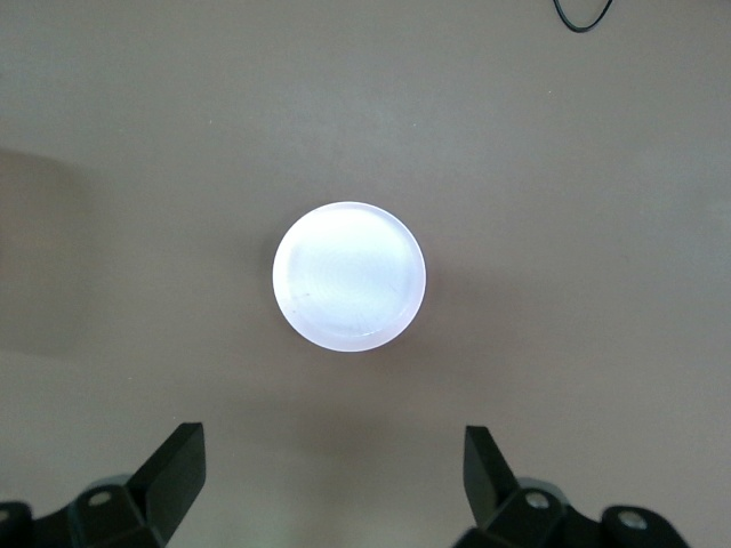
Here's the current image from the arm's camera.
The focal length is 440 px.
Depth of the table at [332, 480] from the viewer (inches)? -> 24.0 in
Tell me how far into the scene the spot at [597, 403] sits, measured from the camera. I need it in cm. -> 58.0 cm
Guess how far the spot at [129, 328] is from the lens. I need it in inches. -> 22.5 in
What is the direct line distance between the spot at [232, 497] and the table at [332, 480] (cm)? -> 14.5 cm
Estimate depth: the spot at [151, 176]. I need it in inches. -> 21.0 in
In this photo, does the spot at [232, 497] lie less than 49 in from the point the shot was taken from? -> Yes
